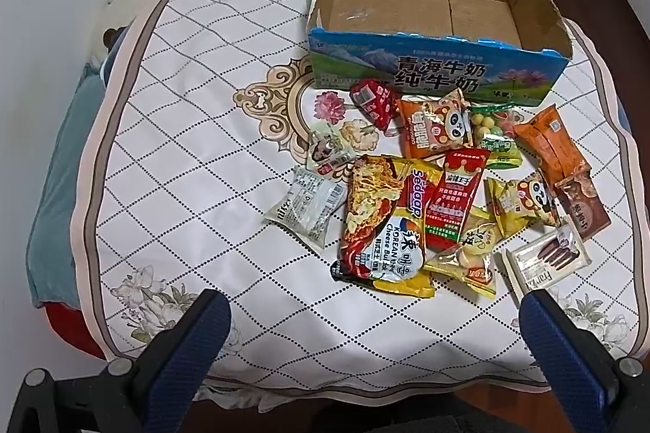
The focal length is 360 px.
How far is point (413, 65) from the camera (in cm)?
41.0
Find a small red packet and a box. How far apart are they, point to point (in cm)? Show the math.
Small red packet: pixel (375, 100), depth ≈ 43.9 cm
Box: pixel (416, 14), depth ≈ 52.7 cm
Gap across the image ≈ 18.5 cm
Depth gap = 52.7 − 43.9 = 8.8 cm
Distance = √(gap across the image² + depth gap²) = √(18.5² + 8.8²) = 20.5 cm
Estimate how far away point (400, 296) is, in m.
0.394
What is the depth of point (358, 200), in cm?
41.8
